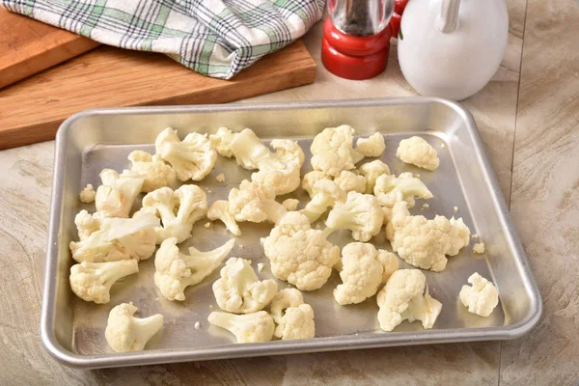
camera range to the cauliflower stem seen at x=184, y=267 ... 73.8 centimetres
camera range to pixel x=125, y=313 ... 71.9 centimetres
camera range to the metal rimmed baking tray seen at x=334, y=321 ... 73.8 centimetres
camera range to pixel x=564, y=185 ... 84.3 centimetres
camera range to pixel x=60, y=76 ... 88.5 centimetres
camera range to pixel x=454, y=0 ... 81.8 centimetres
